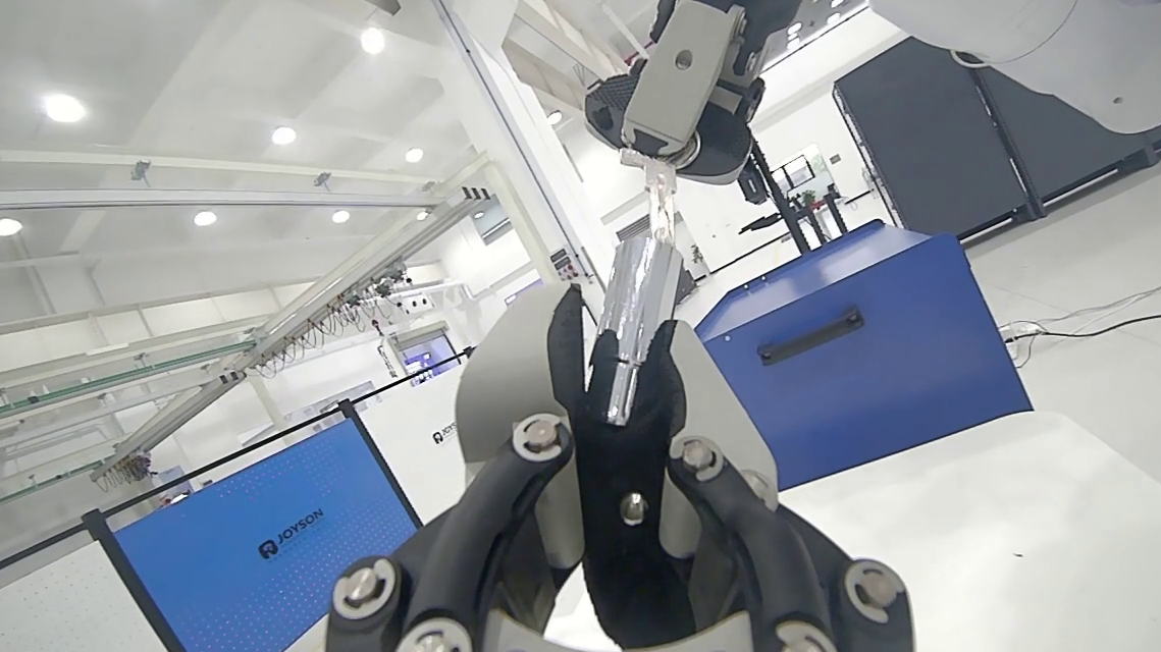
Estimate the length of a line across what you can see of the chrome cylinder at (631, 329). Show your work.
True size ≈ 1.5 cm
Endpoints: (599, 322), (654, 335)
Apparent size = √((654 − 599)² + (335 − 322)²) = 57 px
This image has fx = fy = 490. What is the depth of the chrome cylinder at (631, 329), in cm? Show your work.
Depth = focal length × true size ÷ apparent size = 490 × 1.5 ÷ 57 = 12.9 cm
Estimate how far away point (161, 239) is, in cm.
452.0
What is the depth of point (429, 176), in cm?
658.3
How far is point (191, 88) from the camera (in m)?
3.561
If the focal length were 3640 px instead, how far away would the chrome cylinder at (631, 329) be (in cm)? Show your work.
Depth = focal length × true size ÷ apparent size = 3640 × 1.5 ÷ 57 = 95.8 cm
